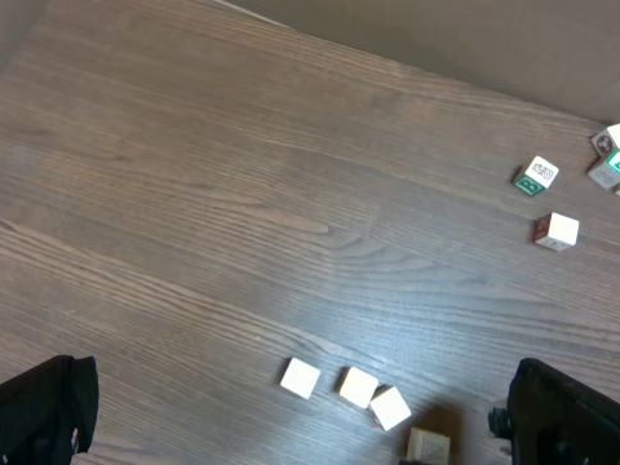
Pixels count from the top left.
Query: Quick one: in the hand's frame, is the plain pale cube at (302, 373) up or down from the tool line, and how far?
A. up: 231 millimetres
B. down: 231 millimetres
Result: B
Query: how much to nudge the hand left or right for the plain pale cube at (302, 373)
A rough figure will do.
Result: Right: 15 millimetres.
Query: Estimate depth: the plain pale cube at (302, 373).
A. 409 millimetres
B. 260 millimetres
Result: A
